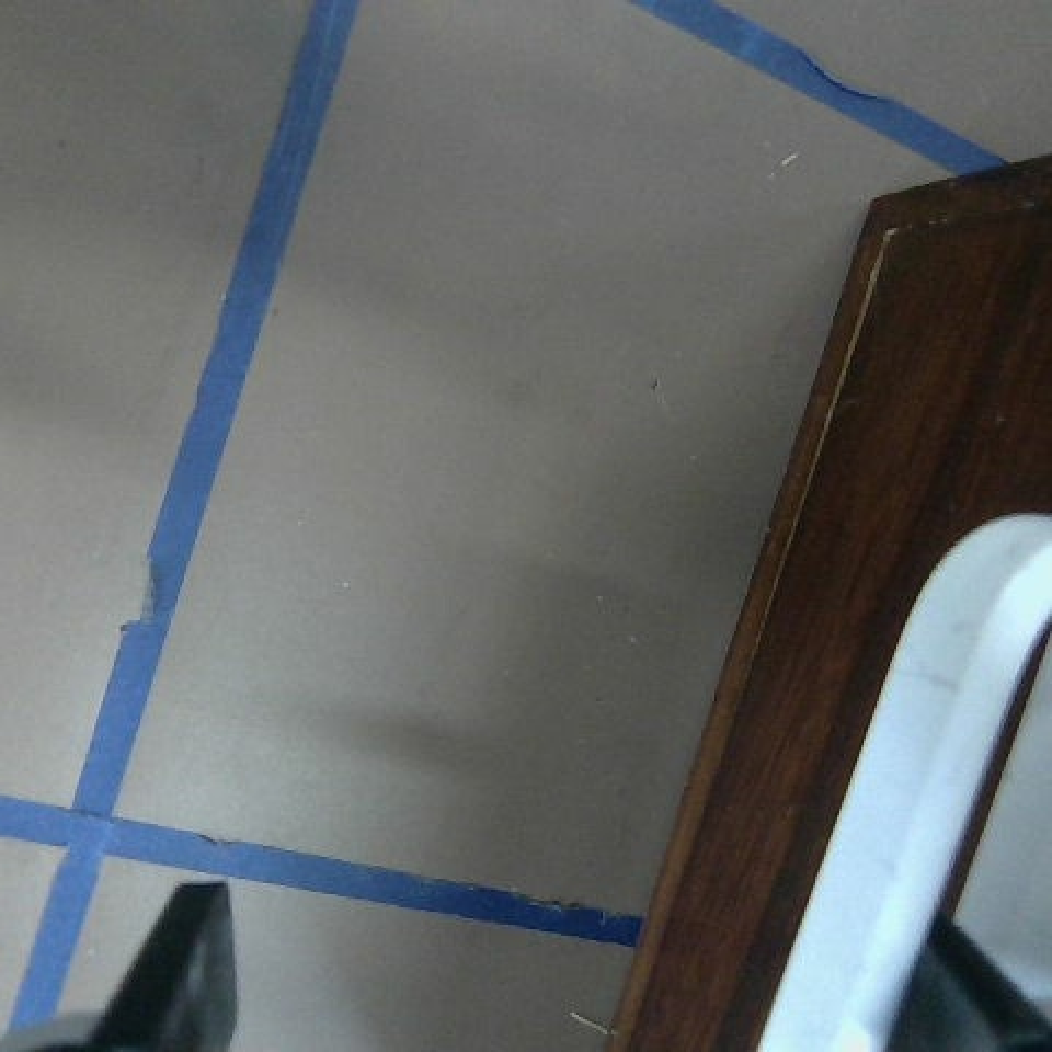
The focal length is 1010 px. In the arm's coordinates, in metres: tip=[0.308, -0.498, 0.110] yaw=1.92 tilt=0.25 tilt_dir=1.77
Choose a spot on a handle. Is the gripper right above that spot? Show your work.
Handle: pixel (950, 724)
Spot straight below the gripper: (402, 695)
Offset right in the picture ≈ 0.053 m
Offset up in the picture ≈ 0.032 m (as if seen from straight overhead; perspective puts the point's pixel below the landing spot)
Picture right, in the arm's axes = (cos(yaw), sin(yaw)) = (cos(1.92), sin(1.92)) = (-0.342, 0.940)
Picture up, in the arm's axes = (-sin(yaw), cos(yaw)) = (-0.940, -0.342)
Move = offset right · picture right + offset up · picture up = 0.053 · (-0.342, 0.940) + 0.032 · (-0.940, -0.342) = (-0.048, 0.039) m
Target = tip + move = (0.308, -0.498) + (-0.048, 0.039) = (0.260, -0.459) m
Length of the move = √((-0.048)² + 0.039²) = 0.062 m
Lined up (within 0.02 m)? 0.062 ≥ 0.02, so no
